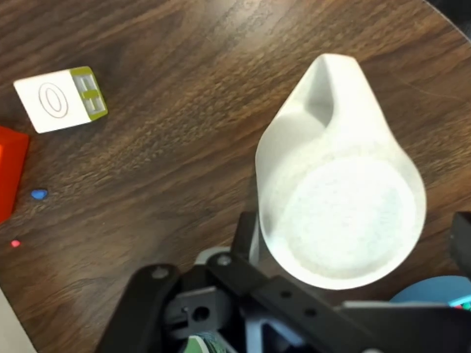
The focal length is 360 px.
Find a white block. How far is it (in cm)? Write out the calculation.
Position in the image: (60, 94)
Edge pixels: (54, 72), (67, 127)
Apparent span = sqrt((67 - 54)^2 + (127 - 72)^2) = 57 px
True span: about 3.1 cm
Depth = focal length * true span / apparent span = 360 * 3.1 / 57 = 19.6 cm
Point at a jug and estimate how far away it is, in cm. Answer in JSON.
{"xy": [343, 157], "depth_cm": 13.9}
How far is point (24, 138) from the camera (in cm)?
23.2
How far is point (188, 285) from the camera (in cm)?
11.2
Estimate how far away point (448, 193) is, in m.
0.29
